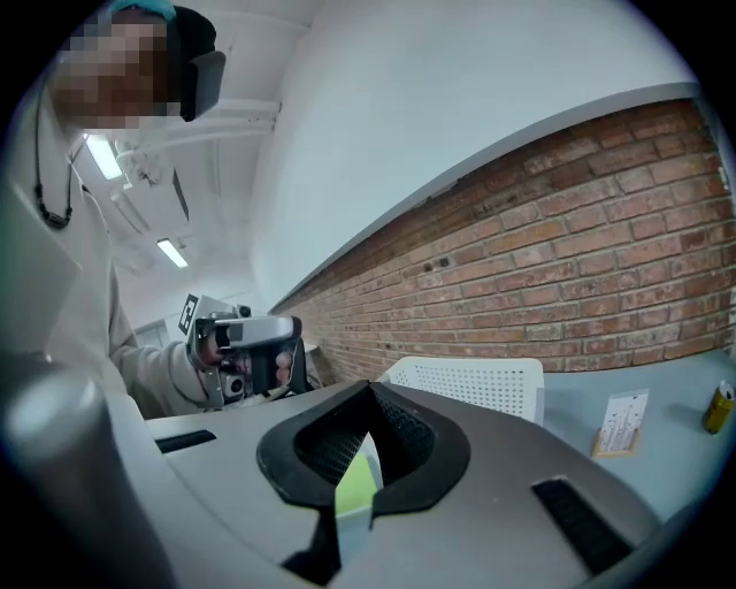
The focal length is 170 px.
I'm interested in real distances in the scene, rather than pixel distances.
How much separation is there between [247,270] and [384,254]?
4.15 meters

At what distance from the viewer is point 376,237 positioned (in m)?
0.78

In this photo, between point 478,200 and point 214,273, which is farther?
point 214,273

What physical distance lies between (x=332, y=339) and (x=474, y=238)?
1347 mm

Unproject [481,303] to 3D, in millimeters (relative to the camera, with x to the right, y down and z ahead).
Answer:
(377, 26, 512)

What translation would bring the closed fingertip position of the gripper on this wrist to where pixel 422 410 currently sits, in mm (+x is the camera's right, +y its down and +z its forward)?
(33, 1, -36)

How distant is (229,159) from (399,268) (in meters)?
2.21

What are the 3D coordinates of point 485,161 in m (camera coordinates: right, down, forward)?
(0.306, -0.345, 0.328)

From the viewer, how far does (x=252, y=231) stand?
2.45m

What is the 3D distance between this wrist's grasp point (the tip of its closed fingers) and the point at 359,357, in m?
1.20

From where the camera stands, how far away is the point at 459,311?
58.2cm

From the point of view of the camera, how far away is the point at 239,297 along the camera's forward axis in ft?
11.50

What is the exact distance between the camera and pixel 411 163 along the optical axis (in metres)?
0.42

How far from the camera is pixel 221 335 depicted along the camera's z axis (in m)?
0.17

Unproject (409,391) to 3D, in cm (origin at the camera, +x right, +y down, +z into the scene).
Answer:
(2.4, 5.5, 9.0)

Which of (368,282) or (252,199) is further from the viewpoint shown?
(252,199)

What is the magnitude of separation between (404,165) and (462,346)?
2.161 ft

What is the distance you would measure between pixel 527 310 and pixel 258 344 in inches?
25.02

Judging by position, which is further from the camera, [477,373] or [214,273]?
[214,273]

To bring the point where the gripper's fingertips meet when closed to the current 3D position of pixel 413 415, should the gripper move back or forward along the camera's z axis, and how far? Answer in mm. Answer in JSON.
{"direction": "back", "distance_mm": 39}

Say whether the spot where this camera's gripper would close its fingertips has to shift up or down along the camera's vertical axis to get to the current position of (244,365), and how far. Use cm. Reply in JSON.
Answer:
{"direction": "down", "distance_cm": 4.0}

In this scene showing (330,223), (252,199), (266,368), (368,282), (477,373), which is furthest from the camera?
(252,199)

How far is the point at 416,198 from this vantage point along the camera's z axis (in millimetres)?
489

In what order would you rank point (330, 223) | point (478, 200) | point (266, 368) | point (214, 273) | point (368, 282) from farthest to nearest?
point (214, 273)
point (368, 282)
point (330, 223)
point (478, 200)
point (266, 368)

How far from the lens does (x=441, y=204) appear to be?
1.695 feet

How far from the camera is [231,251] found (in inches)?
128.77

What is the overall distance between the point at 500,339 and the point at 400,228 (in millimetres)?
552
